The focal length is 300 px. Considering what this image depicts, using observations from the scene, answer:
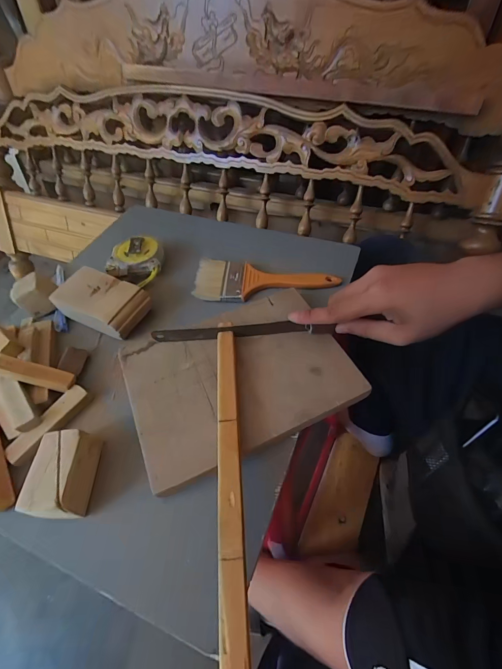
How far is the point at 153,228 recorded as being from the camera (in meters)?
0.55

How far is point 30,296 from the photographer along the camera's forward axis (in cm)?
38.5

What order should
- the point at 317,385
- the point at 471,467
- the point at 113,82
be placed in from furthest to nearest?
the point at 113,82, the point at 471,467, the point at 317,385

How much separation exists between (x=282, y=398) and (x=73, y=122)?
99.4 centimetres

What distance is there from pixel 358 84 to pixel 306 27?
0.14 meters

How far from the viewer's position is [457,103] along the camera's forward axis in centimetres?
56.9

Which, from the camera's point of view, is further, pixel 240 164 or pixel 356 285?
pixel 240 164

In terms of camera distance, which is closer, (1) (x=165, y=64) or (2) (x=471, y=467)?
(2) (x=471, y=467)

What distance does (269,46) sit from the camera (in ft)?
2.17

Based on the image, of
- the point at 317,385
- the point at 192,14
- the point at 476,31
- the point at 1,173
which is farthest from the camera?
the point at 1,173

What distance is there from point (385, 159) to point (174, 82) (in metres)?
0.50

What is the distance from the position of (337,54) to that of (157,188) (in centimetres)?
54.1

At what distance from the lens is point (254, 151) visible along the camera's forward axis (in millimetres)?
718

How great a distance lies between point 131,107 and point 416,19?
2.063 ft

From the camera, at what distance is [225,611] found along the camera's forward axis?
0.18m

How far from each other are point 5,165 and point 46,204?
0.21m

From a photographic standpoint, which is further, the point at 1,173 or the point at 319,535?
the point at 1,173

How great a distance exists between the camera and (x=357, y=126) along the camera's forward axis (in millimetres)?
636

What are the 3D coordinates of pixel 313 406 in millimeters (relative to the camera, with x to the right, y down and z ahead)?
(61, 70, 283)

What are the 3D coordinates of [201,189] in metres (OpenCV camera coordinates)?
(-0.132, -0.400, 0.884)

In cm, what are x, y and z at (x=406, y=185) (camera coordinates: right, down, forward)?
(31.9, -29.8, 62.0)

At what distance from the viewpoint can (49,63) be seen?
845mm

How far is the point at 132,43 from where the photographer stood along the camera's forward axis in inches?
29.66
